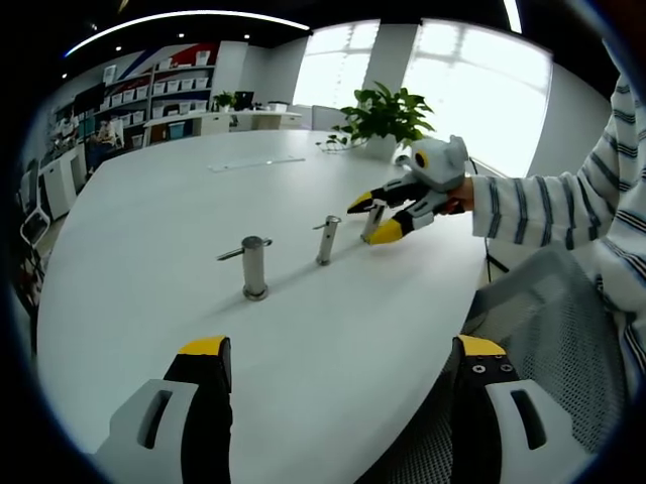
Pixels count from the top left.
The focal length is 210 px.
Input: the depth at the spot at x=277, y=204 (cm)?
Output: The depth is 36.0 cm.
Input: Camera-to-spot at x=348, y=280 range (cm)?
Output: The camera is 25.0 cm from the spot at x=348, y=280.
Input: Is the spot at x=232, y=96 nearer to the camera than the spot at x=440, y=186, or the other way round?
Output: Pretty sure it's the spot at x=440, y=186.
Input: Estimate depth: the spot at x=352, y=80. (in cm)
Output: 258.3 cm, roughly.
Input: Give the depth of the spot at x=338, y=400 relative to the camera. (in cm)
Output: Roughly 13.7 cm from the viewpoint.
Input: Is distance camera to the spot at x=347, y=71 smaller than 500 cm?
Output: yes
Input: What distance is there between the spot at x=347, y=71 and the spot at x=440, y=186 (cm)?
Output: Just about 357.4 cm.
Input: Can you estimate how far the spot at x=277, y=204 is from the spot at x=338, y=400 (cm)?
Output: They're about 31.6 cm apart.
